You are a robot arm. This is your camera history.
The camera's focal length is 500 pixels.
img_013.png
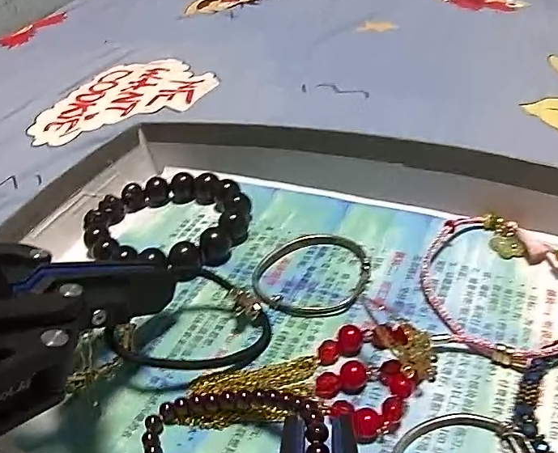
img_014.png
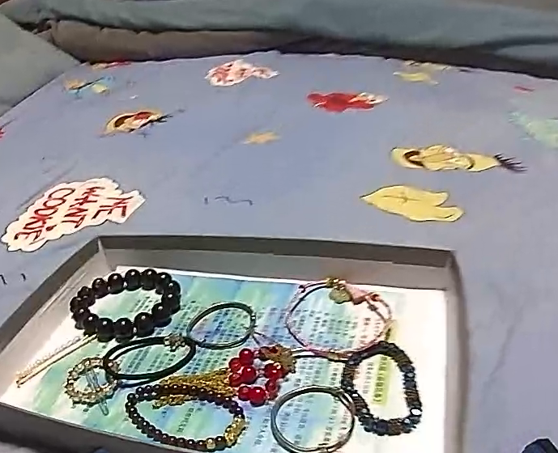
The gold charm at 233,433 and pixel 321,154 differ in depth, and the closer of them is the gold charm at 233,433.
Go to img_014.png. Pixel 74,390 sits 288 mm from the camera.
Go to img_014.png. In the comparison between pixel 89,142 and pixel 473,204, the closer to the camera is pixel 473,204.
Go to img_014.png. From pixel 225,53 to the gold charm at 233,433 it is 1093 mm.
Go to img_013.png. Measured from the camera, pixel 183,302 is 203 mm away.
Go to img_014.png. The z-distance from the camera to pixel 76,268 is 388 mm.
